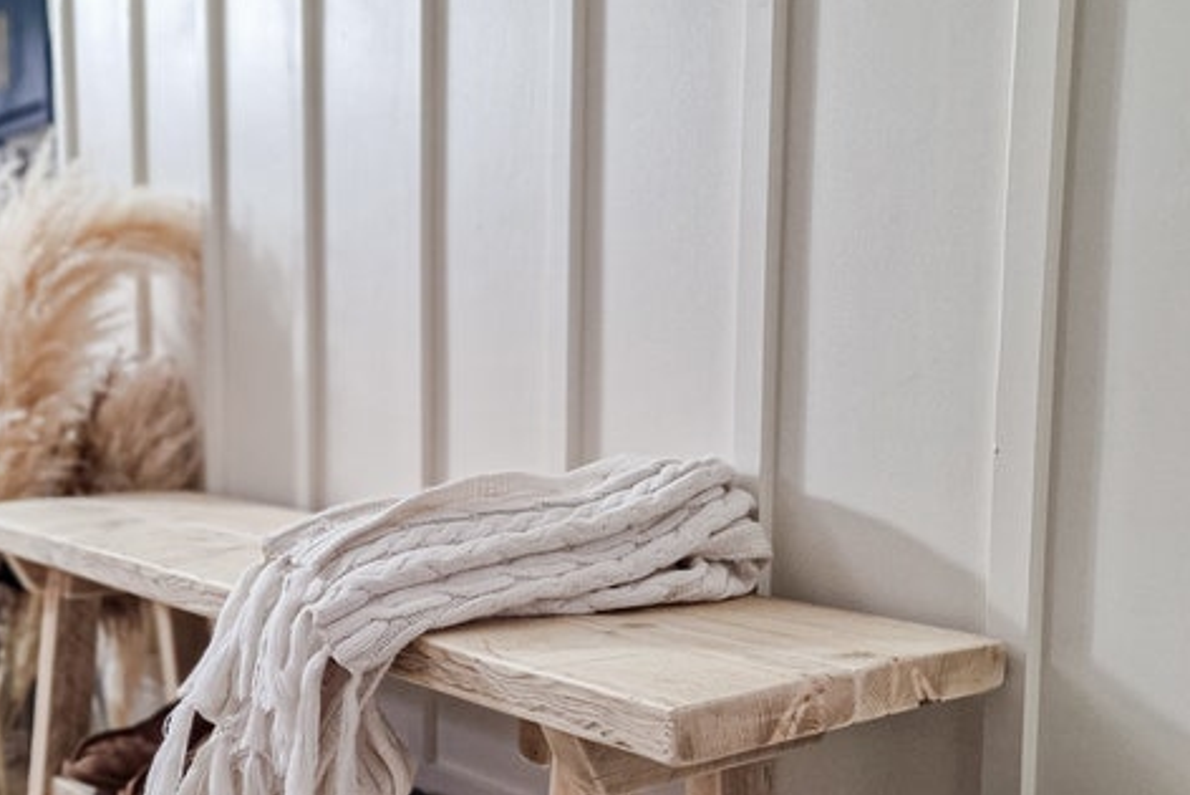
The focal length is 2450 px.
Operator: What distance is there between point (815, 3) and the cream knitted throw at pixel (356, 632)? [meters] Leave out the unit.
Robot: 0.80
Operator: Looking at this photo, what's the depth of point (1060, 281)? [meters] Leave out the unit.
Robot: 2.26
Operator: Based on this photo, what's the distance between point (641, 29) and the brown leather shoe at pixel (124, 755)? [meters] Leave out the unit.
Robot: 1.18
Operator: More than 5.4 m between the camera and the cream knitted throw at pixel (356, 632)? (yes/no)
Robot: No.
